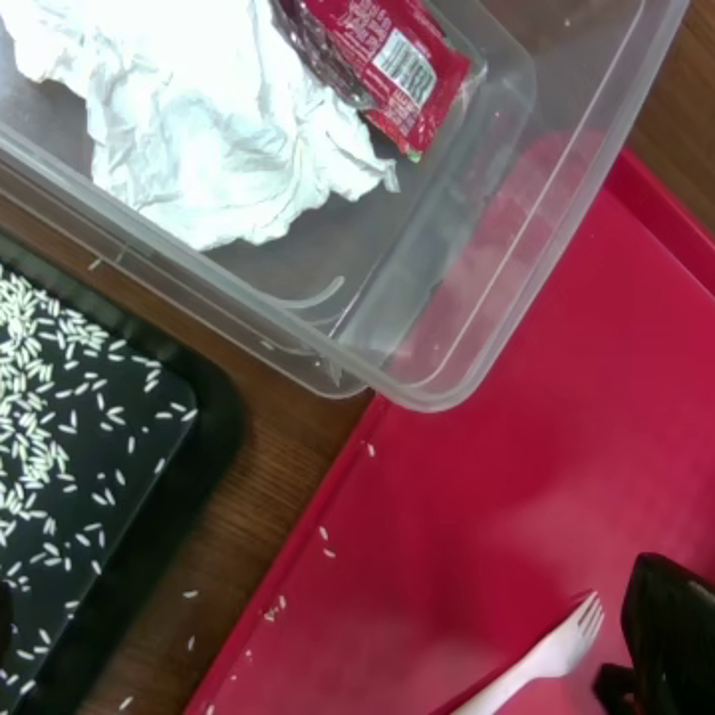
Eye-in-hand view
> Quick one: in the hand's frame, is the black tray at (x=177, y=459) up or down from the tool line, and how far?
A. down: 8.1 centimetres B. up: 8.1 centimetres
A
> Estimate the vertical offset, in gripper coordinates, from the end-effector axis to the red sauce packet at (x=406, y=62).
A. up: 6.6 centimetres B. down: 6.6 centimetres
A
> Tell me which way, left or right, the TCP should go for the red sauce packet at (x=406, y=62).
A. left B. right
B
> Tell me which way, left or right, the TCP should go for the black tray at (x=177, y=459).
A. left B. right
A
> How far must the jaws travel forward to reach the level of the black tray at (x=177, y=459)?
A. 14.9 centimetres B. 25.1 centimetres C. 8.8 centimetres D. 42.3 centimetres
A
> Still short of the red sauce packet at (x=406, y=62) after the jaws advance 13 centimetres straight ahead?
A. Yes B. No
A
